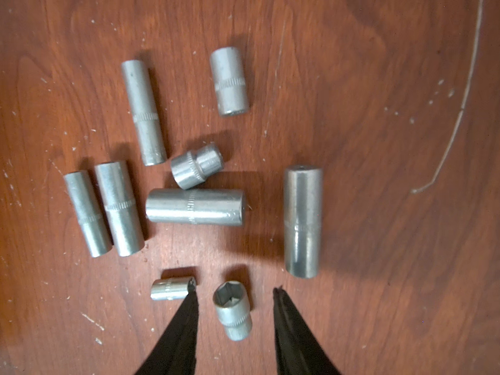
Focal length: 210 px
(1) To line the hand up with the longer socket seen at (118, 199), how far left or right, and how far up or down? (Unit: millimetres)
Solution: left by 63 / up by 33
(2) What's the distance from my viewpoint to the short socket seen at (231, 298)? (Unit: millimetres)
Solution: 107
(3) Relative to my fingertips, how far to the side is the short socket seen at (231, 298)? (Unit: millimetres)
Solution: left by 6
(4) How much reach is still needed along the approach axis to get level with the longer socket seen at (118, 199)? (Unit: millimetres)
Solution: 30
